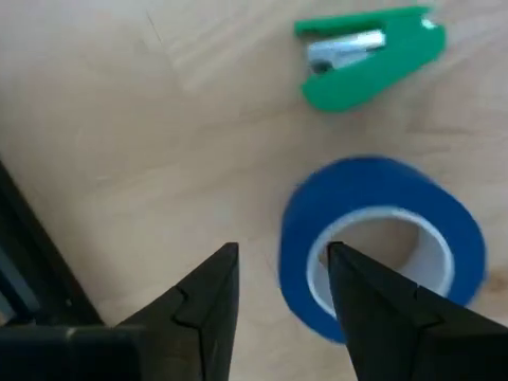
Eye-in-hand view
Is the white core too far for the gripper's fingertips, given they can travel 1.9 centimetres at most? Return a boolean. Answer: true
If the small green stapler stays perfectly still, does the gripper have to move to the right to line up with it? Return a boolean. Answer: true
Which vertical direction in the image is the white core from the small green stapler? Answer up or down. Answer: down
